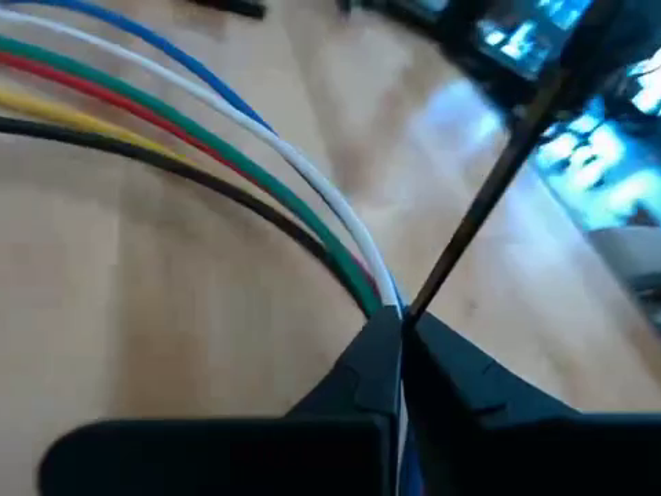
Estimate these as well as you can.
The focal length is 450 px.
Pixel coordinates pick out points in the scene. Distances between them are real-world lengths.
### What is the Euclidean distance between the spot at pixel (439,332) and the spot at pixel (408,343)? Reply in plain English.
~0.3 in

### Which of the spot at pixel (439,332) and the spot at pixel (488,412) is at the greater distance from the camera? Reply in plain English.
The spot at pixel (439,332) is farther.

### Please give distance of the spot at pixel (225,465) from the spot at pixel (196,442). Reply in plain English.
Roughly 0.1 in in a straight line.

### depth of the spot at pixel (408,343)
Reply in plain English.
Approximately 3.5 in.

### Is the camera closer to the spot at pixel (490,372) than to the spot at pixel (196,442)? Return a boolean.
false

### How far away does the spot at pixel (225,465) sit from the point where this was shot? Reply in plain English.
1.4 in, roughly.

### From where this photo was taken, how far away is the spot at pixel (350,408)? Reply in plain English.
Estimated at 2.4 in.

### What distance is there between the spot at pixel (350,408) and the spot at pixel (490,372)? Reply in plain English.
Around 1.0 in, point to point.

